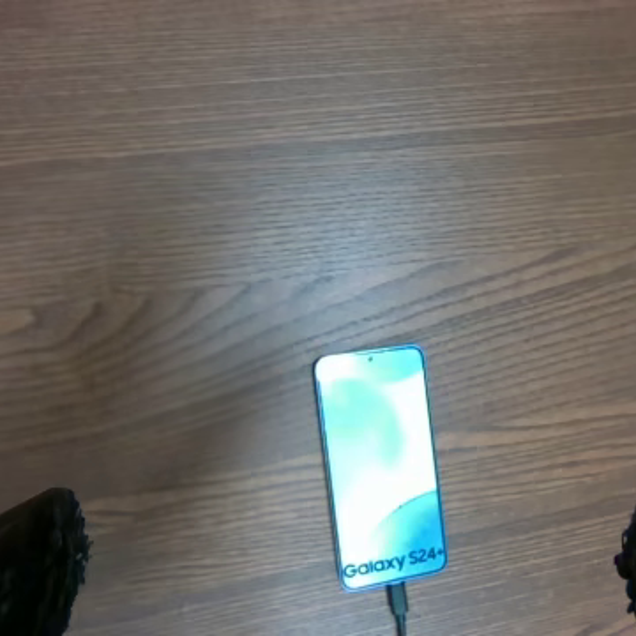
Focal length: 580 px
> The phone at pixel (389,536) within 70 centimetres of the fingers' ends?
yes
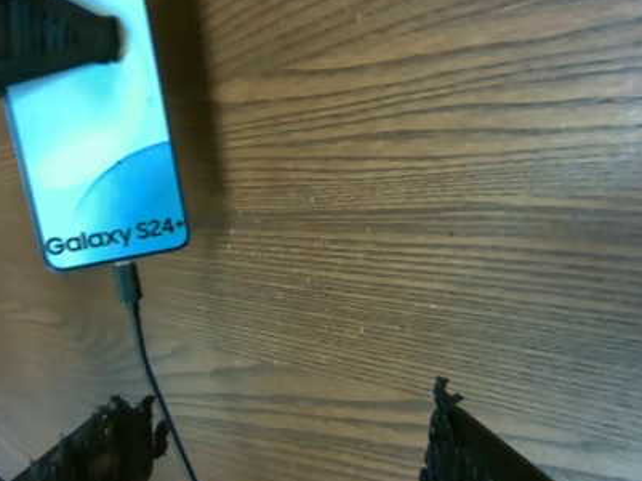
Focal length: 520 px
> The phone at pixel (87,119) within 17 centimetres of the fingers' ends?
no
